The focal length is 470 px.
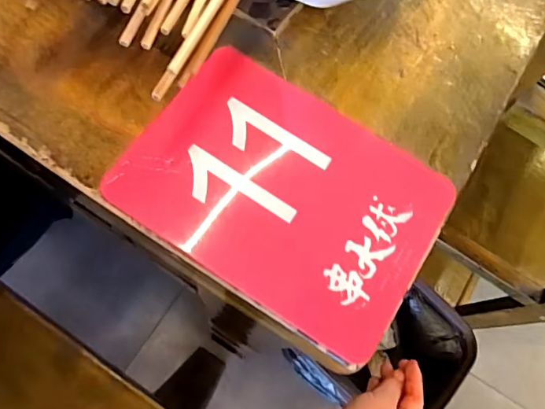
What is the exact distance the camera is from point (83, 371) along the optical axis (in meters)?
0.457

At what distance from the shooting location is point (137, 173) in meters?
0.168

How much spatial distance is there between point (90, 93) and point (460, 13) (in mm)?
161

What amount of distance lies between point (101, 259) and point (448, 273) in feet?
2.152

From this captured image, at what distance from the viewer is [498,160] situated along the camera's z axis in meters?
0.642

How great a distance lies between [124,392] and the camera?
1.504ft

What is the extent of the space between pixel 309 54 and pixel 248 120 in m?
0.041

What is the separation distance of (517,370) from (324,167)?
0.908 meters

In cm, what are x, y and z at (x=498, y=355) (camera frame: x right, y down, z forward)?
(44.1, 29.5, 91.0)

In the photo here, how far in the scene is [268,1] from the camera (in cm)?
20.0

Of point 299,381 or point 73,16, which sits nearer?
point 73,16

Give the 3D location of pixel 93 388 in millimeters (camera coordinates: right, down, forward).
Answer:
(-173, 177, 455)

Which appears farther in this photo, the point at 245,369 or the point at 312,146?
the point at 245,369

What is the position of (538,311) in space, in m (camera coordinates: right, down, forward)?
(0.338, 0.136, 0.594)

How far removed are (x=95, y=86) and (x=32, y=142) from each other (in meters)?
0.031

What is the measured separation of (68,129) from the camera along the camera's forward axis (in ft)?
0.559

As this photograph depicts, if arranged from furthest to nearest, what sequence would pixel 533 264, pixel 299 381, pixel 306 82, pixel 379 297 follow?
pixel 299 381 → pixel 533 264 → pixel 306 82 → pixel 379 297

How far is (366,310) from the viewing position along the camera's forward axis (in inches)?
6.44

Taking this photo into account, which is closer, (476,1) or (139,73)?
(139,73)

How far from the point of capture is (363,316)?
6.41 inches

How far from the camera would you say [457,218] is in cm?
61.5

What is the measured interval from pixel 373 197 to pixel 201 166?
65 mm

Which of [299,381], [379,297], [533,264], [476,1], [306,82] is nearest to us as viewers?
[379,297]
